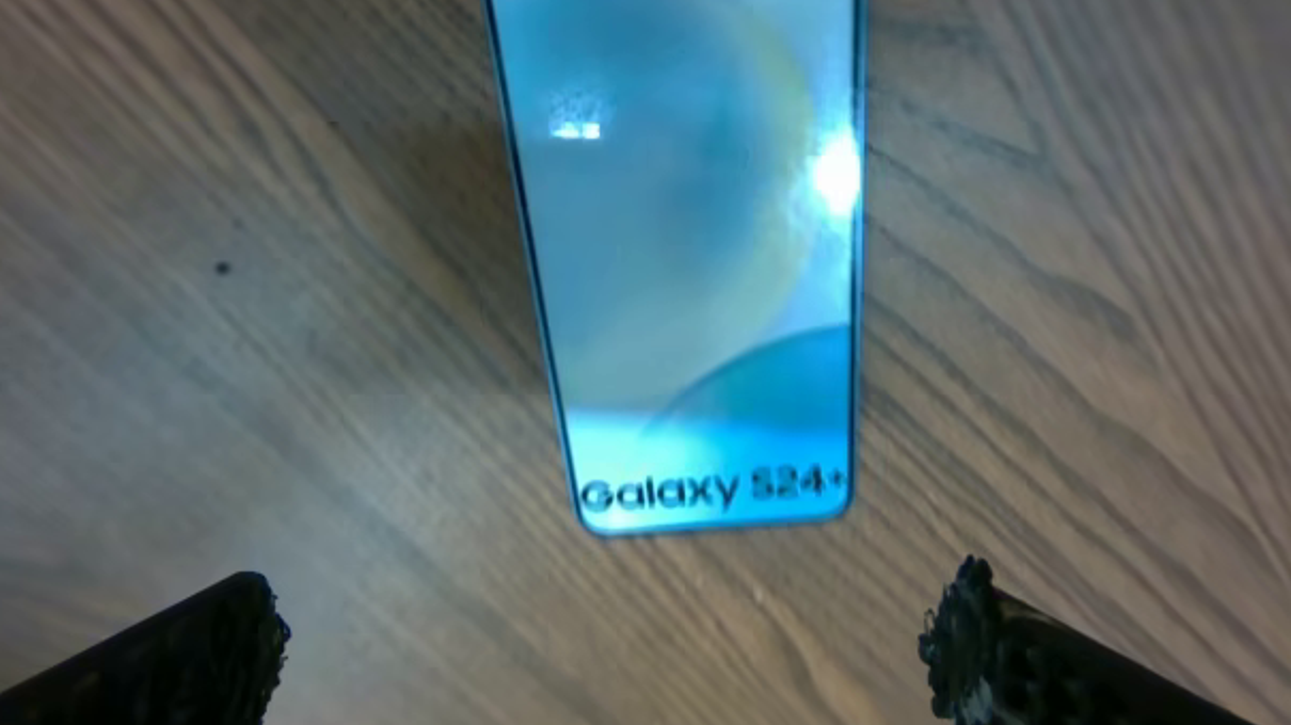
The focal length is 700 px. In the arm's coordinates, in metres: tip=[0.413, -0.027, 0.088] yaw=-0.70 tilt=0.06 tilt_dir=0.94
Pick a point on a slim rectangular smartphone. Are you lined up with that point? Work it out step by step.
Slim rectangular smartphone: pixel (681, 88)
Where the gripper would land: (617, 376)
Offset right in the picture ≈ 0.012 m
Offset up in the picture ≈ 0.066 m
Picture right, in the arm's axes = (cos(yaw), sin(yaw)) = (cos(-0.70), sin(-0.70)) = (0.765, -0.644)
Picture up, in the arm's axes = (-sin(yaw), cos(yaw)) = (0.644, 0.765)
Move = offset right × picture right + offset up × picture up = 0.012 × (0.765, -0.644) + 0.066 × (0.644, 0.765) = (0.052, 0.043) m
Goal = tip + move = (0.413, -0.027) + (0.052, 0.043) = (0.465, 0.016) m
Distance to move = √(0.052² + 0.043²) = 0.067 m
Lined up (within 0.02 m)? 0.067 ≥ 0.02, so no
